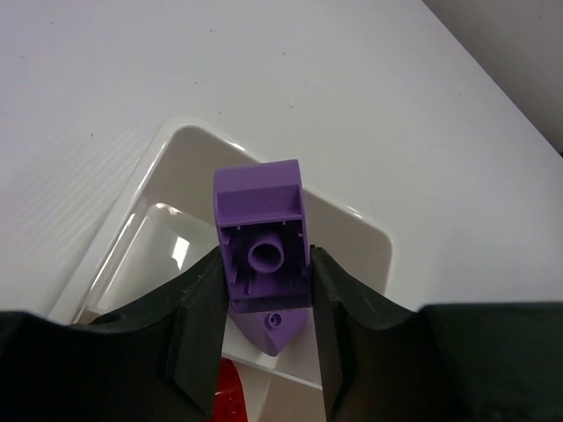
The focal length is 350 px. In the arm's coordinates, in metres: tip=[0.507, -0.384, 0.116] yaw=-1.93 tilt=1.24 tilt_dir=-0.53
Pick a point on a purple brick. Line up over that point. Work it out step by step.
Purple brick: pixel (259, 198)
Where the gripper would land: (269, 254)
Error right in the image ≈ -0.016 m
Error up in the image ≈ 0.013 m
Image right, in the arm's axes = (cos(yaw), sin(yaw)) = (cos(-1.93), sin(-1.93)) = (-0.352, -0.936)
Image up, in the arm's axes = (-sin(yaw), cos(yaw)) = (0.936, -0.352)
Move = error right * image right + error up * image up = -0.016 * (-0.352, -0.936) + 0.013 * (0.936, -0.352) = (0.018, 0.010) m
Goal = tip + move = (0.507, -0.384) + (0.018, 0.010) = (0.525, -0.374) m
Distance to move = sqrt(0.018^2 + 0.010^2) = 0.021 m
Lined up before the move (within 0.02 m)? 0.021 >= 0.02, so no
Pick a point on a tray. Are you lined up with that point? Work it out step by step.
Tray: pixel (347, 214)
Where the gripper would land: (269, 254)
Error right in the image ≈ 0.049 m
Error up in the image ≈ 0.027 m
Image right, in the arm's axes = (cos(yaw), sin(yaw)) = (cos(-1.93), sin(-1.93)) = (-0.352, -0.936)
Image up, in the arm's axes = (-sin(yaw), cos(yaw)) = (0.936, -0.352)
Move = error right * image right + error up * image up = 0.049 * (-0.352, -0.936) + 0.027 * (0.936, -0.352) = (0.008, -0.055) m
Goal = tip + move = (0.507, -0.384) + (0.008, -0.055) = (0.515, -0.439) m
Distance to move = sqrt(0.008^2 + (-0.055)^2) = 0.056 m
Lined up (within 0.02 m)? 0.056 >= 0.02, so no
